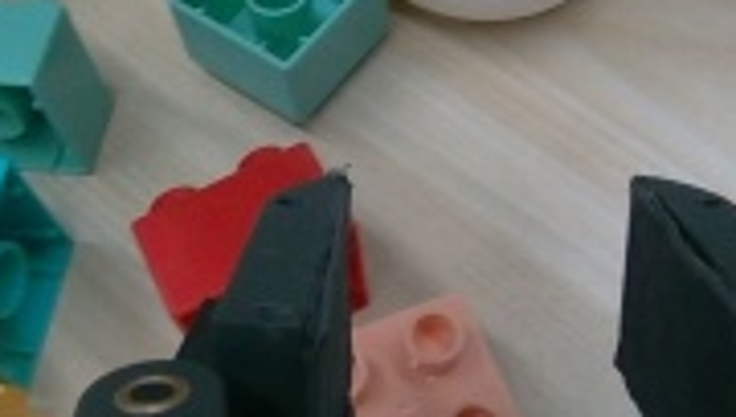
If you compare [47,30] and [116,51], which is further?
[116,51]

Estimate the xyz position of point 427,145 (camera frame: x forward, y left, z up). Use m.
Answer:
(0.182, -0.012, 0.013)

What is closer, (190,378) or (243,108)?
(190,378)

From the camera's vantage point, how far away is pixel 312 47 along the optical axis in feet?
0.56

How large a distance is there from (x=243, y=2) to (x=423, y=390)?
0.10 m

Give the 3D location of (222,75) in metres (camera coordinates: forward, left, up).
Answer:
(0.188, 0.030, 0.028)

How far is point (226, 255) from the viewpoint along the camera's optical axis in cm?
13.8

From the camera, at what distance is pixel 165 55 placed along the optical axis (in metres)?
0.20

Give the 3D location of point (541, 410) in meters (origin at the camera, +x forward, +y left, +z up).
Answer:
(0.154, -0.030, -0.035)

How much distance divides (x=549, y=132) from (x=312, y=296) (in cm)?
11.5

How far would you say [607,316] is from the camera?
0.532 ft

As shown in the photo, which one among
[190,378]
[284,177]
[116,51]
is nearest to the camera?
[190,378]

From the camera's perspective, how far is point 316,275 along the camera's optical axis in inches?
3.17

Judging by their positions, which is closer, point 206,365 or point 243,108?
point 206,365

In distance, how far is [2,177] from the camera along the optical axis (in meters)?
0.15

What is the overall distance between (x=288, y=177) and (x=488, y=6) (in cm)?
6.3

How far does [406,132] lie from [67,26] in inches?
2.71

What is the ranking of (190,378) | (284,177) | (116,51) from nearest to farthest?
1. (190,378)
2. (284,177)
3. (116,51)

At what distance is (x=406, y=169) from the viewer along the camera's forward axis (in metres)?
0.18

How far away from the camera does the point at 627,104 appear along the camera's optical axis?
184 millimetres

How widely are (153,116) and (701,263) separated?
0.14m

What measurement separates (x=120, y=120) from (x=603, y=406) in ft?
0.37

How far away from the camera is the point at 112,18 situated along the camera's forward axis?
20.5 cm
